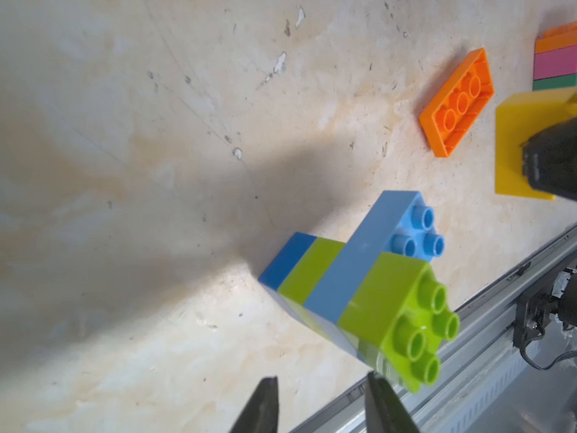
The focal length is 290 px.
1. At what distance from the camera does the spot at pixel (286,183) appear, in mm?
Around 141 mm.
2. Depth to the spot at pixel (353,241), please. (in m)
Around 0.117 m.
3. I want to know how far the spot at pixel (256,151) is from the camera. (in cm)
Around 13.2 cm.
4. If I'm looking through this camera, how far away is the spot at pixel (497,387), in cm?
Around 30.7 cm.
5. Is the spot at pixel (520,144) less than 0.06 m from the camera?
No.
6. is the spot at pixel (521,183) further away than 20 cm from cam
No.
